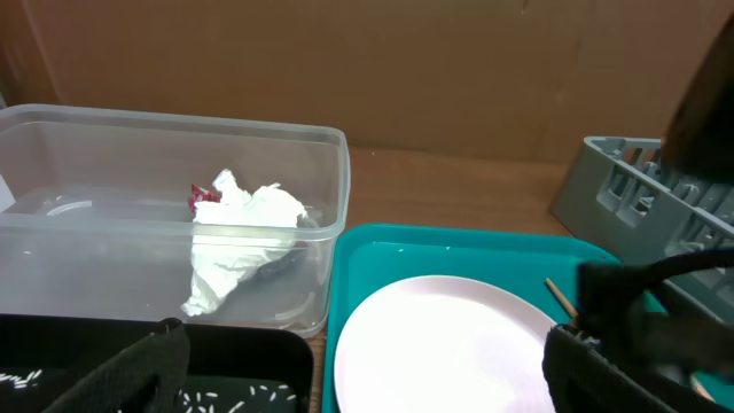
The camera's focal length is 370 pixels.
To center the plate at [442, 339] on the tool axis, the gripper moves 5.9 cm to the right and 15.0 cm down.
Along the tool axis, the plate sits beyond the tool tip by 14.7 cm.
